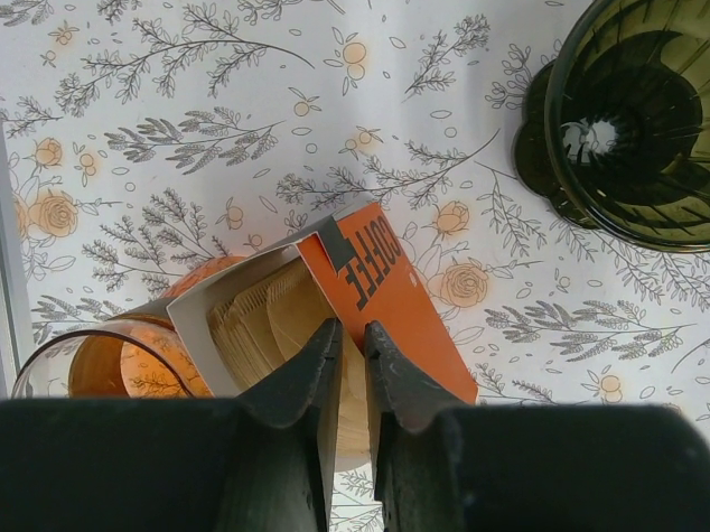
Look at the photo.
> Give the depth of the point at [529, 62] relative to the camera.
23.2 centimetres
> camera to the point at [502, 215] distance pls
24.6 centimetres
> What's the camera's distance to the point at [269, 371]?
16.0 centimetres
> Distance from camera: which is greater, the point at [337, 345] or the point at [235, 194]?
the point at [235, 194]
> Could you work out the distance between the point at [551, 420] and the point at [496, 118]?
23.4 centimetres
